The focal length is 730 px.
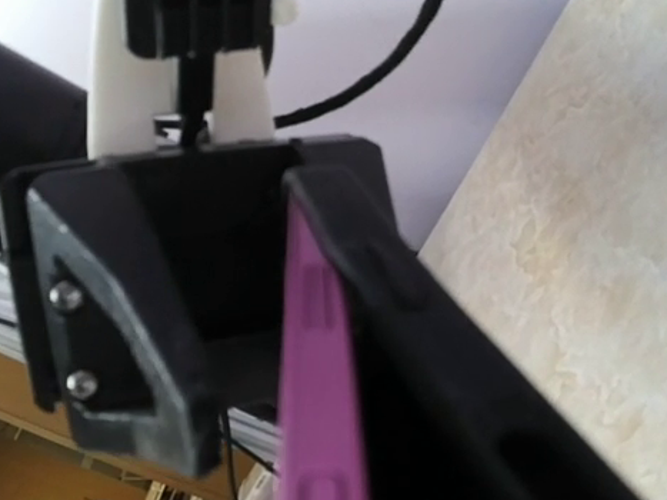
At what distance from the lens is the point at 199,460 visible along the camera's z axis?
0.11m

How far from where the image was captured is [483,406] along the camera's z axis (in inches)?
2.79

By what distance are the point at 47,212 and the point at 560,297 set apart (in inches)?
12.77

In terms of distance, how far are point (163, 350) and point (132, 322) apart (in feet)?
0.04

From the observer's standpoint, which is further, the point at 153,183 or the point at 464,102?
the point at 464,102

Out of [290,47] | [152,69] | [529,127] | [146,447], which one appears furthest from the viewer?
[290,47]

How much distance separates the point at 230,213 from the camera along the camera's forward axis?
173 millimetres

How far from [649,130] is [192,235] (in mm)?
303

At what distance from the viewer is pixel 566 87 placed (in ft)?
1.70

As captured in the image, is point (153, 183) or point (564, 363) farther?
point (564, 363)

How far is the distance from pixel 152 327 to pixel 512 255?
40.7cm

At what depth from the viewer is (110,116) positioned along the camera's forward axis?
0.20 meters

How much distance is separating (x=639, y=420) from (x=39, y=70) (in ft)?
0.90

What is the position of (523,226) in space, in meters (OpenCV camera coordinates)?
(0.130, -0.016, 0.493)

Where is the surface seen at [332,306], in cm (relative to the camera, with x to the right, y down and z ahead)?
(0.0, 0.7, 8.8)

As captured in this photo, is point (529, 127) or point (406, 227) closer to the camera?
point (529, 127)

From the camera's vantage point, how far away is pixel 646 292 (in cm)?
32.9

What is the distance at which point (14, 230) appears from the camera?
0.17 metres

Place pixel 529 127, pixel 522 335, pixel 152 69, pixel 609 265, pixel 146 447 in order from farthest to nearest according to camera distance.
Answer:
pixel 529 127, pixel 522 335, pixel 609 265, pixel 152 69, pixel 146 447

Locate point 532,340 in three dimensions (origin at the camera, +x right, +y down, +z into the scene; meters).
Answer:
(0.116, 0.052, 0.415)

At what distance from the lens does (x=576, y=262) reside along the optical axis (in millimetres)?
404

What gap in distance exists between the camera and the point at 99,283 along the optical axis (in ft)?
0.42

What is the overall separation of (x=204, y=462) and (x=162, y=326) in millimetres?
23
